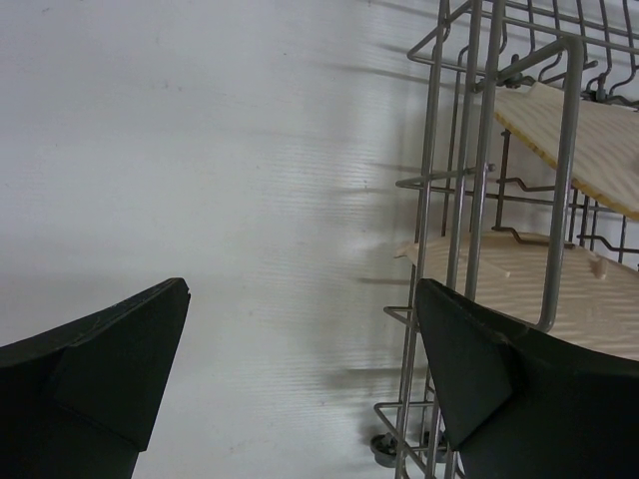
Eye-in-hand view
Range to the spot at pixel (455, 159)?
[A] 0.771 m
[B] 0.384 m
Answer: B
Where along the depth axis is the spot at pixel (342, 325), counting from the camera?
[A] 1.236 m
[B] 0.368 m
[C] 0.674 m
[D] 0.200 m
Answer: B
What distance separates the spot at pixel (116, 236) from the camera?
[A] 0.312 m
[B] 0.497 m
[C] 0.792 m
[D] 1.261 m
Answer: A
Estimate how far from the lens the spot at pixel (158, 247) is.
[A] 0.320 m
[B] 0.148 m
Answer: A
